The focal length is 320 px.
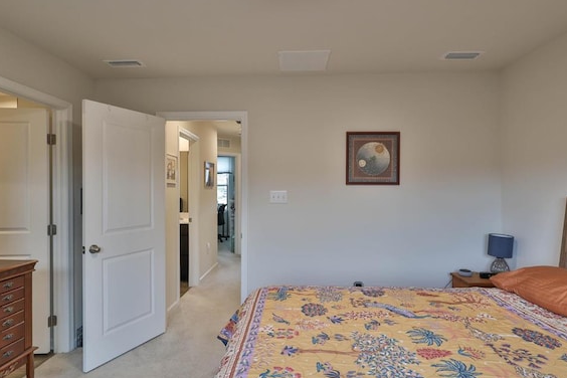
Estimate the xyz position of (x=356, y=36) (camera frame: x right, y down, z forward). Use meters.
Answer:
(0.51, -1.07, 2.28)

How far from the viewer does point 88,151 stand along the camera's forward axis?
92.5 inches

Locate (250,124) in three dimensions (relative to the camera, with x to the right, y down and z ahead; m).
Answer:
(-0.32, -0.62, 3.06)

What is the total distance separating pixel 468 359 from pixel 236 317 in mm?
1227

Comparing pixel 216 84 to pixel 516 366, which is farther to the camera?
pixel 216 84

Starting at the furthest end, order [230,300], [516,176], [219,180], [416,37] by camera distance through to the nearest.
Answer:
[219,180] → [230,300] → [516,176] → [416,37]

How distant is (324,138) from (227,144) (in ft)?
12.7

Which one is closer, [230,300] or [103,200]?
[103,200]

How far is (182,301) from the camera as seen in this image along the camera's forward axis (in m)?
3.79

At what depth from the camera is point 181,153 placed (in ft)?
16.0

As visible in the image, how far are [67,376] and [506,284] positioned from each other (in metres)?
3.07

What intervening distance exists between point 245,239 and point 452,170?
205cm

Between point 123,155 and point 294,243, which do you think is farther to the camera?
point 294,243

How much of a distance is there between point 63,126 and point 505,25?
131 inches

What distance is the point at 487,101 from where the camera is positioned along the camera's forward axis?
302 centimetres

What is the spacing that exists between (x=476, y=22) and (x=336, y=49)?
917mm

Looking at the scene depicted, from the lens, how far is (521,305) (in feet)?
6.01

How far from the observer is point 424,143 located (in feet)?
9.95

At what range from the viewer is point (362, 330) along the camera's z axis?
1.50 meters

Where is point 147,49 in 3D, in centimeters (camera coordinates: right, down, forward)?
(-105, -107, 244)

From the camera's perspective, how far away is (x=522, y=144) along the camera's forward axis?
108 inches

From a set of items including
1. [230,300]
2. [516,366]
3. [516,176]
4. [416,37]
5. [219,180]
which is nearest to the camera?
[516,366]

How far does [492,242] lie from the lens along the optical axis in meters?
2.76
